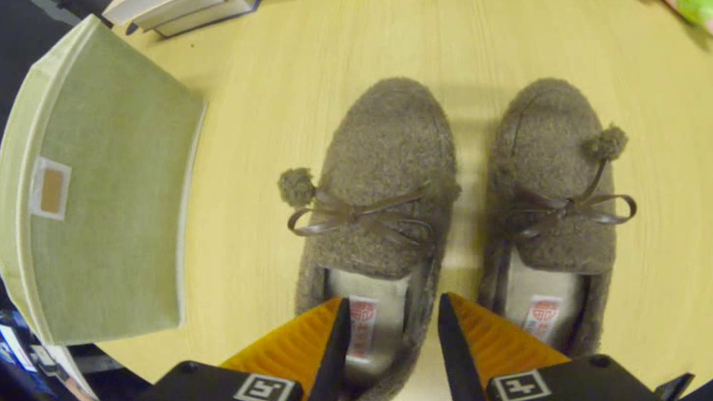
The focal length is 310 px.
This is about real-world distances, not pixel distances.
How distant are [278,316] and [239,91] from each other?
0.236 m

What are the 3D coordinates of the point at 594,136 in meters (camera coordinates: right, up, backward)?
(0.129, 0.037, -0.128)

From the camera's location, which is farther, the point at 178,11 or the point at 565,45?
the point at 178,11

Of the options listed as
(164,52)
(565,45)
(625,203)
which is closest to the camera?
(625,203)

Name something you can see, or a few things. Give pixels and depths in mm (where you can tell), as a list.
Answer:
- round wooden table [629, 112]: 179 mm
- green fabric storage box [102, 200]

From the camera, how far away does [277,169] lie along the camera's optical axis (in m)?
0.245

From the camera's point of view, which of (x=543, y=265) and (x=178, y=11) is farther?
(x=178, y=11)

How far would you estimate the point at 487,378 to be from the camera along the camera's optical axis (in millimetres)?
73

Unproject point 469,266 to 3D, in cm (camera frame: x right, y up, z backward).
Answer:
(7.6, -5.3, -19.8)

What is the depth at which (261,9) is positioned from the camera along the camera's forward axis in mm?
288

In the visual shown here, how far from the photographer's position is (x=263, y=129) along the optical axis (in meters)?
0.256

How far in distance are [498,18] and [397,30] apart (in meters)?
0.100

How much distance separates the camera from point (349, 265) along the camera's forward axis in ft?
0.468

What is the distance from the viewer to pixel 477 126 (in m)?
0.211

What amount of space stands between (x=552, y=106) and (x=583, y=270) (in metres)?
0.106

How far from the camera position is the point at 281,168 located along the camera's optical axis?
0.802 ft

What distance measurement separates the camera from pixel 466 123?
213mm

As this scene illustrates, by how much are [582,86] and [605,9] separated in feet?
0.548
